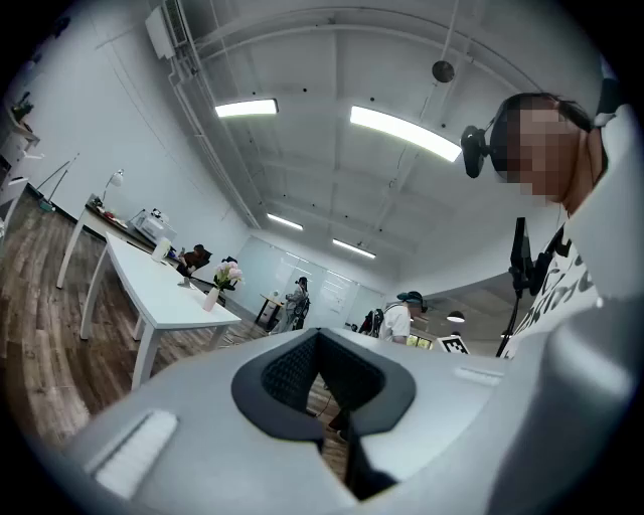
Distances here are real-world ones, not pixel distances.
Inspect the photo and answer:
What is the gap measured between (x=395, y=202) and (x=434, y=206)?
32.94 inches

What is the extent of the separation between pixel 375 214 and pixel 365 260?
194.8 centimetres

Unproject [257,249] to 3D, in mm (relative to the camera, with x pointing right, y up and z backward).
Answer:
(-2279, 201, -5384)

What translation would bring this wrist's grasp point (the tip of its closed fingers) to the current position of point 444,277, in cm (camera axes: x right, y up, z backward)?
(238.2, -36.3, -230.7)

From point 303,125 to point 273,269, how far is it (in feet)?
13.890

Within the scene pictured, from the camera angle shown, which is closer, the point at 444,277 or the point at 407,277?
the point at 444,277

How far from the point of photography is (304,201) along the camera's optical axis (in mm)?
4682

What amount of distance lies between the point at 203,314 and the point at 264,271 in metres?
4.668

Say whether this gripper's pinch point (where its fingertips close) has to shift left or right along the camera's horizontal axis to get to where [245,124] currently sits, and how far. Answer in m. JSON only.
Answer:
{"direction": "left", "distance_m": 1.706}

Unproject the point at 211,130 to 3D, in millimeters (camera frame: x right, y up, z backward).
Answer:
(-2499, 2929, -2505)

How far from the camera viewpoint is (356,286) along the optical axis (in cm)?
496.7

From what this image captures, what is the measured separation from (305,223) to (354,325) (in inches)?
152.68

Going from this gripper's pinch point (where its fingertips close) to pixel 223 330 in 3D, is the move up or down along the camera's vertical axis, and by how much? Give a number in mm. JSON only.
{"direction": "down", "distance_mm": 412}

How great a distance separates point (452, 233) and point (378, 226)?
1.896 meters

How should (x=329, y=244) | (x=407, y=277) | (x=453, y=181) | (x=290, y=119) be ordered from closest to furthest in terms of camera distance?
(x=453, y=181), (x=290, y=119), (x=407, y=277), (x=329, y=244)

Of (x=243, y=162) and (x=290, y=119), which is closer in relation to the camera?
(x=290, y=119)

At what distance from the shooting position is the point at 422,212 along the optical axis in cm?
294.0

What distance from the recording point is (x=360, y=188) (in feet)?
10.135

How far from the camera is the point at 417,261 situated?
378.4 cm

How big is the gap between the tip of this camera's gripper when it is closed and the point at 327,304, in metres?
4.848

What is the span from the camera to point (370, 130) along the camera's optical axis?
2.031 meters

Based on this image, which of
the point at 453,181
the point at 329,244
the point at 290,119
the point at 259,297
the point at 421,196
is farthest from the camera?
the point at 329,244

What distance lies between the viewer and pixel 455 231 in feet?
7.906

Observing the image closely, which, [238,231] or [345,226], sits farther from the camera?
[238,231]

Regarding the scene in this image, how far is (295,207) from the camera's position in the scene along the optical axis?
4697 millimetres

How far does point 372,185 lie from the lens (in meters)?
3.017

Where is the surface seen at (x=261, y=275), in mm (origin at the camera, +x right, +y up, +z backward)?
(-1980, -677, -5010)
